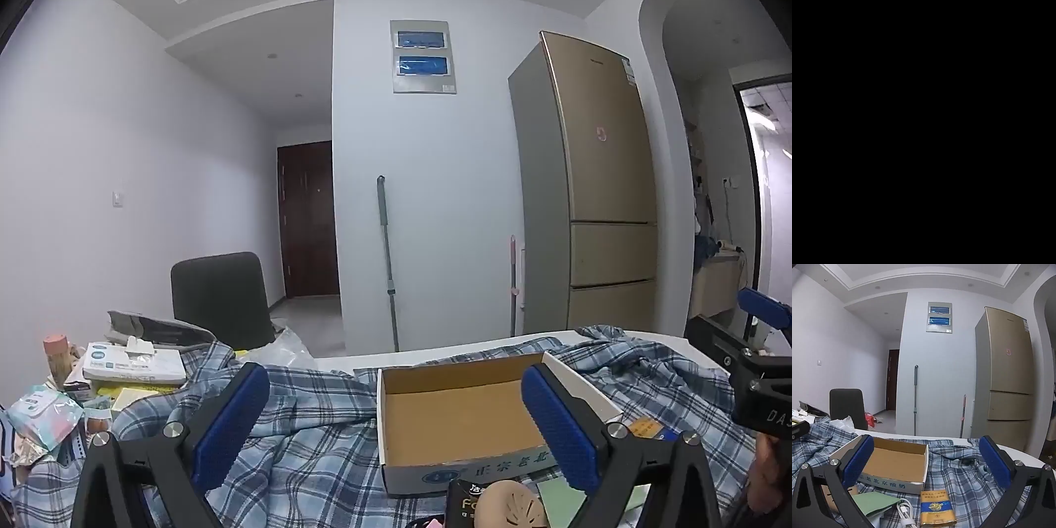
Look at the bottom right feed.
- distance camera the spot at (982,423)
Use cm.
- 106.1 cm
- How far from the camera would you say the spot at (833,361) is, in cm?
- 165.4 cm
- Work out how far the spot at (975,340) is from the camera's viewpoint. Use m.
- 1.359 m
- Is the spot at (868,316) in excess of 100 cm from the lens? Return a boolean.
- True
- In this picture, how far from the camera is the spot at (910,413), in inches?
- 58.9 in
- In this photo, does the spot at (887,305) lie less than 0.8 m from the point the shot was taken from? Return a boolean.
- False
